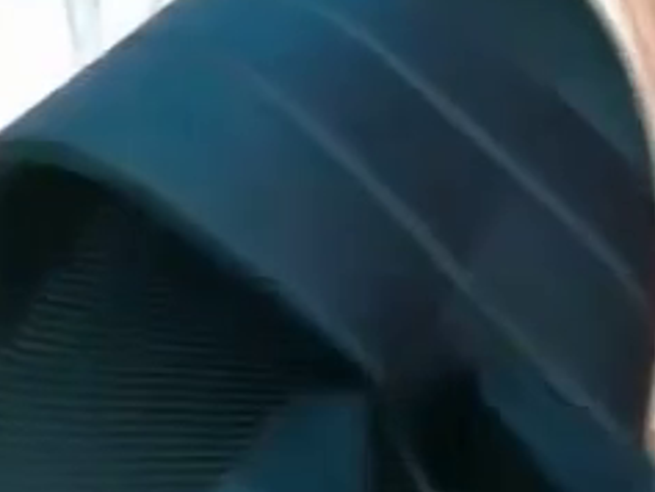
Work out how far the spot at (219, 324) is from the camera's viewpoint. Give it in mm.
The spot at (219, 324) appears at a camera distance of 111 millimeters.
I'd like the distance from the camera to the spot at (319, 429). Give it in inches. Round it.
The spot at (319, 429) has a depth from the camera of 3 inches.
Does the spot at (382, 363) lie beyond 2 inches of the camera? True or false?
True.
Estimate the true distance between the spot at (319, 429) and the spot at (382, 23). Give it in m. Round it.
The segment joining the spot at (319, 429) and the spot at (382, 23) has a length of 0.06 meters.
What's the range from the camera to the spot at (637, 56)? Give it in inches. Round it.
The spot at (637, 56) has a depth from the camera of 9 inches.
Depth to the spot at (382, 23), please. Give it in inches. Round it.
The spot at (382, 23) lies at roughly 5 inches from the camera.
